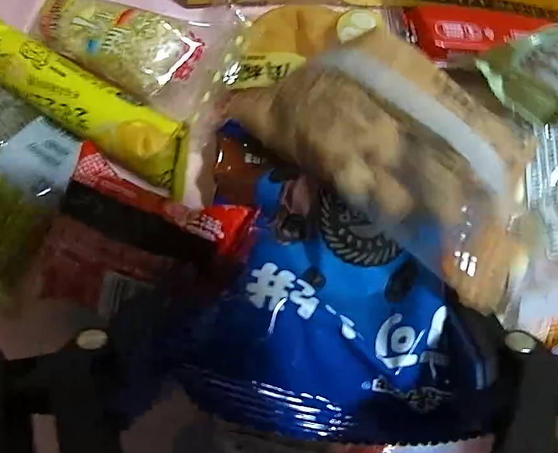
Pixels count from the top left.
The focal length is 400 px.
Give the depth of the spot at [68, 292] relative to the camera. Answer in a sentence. In this image, the depth of the spot at [68, 292] is roughly 121 millimeters.
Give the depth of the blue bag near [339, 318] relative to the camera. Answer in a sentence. In this image, the depth of the blue bag near [339, 318] is roughly 89 millimeters.
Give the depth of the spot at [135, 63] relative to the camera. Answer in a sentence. In this image, the depth of the spot at [135, 63] is roughly 129 millimeters.
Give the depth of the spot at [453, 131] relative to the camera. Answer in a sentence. In this image, the depth of the spot at [453, 131] is roughly 87 millimeters.
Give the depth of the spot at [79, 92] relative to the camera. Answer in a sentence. In this image, the depth of the spot at [79, 92] is roughly 129 millimeters.
